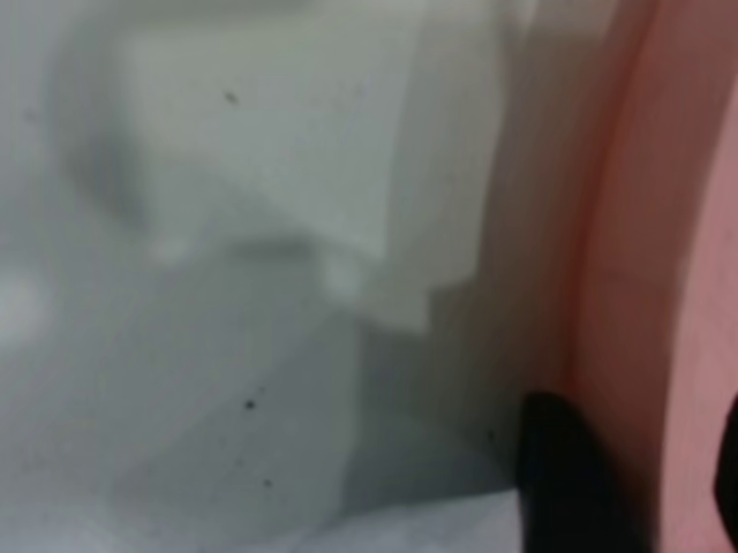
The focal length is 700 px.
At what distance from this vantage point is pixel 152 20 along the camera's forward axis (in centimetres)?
7.7

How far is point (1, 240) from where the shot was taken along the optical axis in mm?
74

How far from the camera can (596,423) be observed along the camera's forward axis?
112mm

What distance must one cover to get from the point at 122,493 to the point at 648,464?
7.1cm

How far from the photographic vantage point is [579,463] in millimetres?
102

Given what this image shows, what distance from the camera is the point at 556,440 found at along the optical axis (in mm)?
107

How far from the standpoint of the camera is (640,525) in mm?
92

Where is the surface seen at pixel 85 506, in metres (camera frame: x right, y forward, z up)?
(-0.036, 0.088, -0.027)

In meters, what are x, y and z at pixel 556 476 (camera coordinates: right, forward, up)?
(0.024, 0.097, -0.026)

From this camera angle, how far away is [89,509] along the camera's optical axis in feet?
0.290

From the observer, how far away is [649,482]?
96 mm

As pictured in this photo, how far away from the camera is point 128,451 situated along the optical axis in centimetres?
8.9

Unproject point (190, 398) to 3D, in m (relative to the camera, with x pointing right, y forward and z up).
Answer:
(-0.024, 0.092, -0.015)
